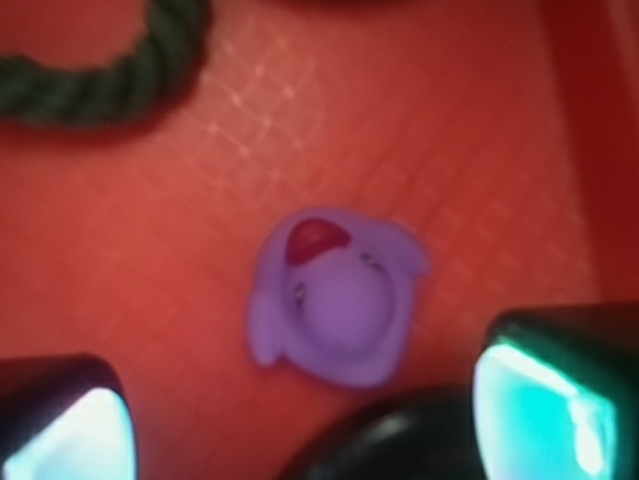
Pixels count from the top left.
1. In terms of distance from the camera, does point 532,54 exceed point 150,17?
Yes
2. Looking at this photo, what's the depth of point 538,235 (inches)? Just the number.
4.4
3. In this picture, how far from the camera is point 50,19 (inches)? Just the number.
3.9
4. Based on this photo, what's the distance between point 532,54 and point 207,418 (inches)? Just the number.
4.5
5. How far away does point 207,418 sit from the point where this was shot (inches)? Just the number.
3.9
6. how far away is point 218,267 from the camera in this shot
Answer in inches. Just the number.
4.0
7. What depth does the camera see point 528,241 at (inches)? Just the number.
4.4
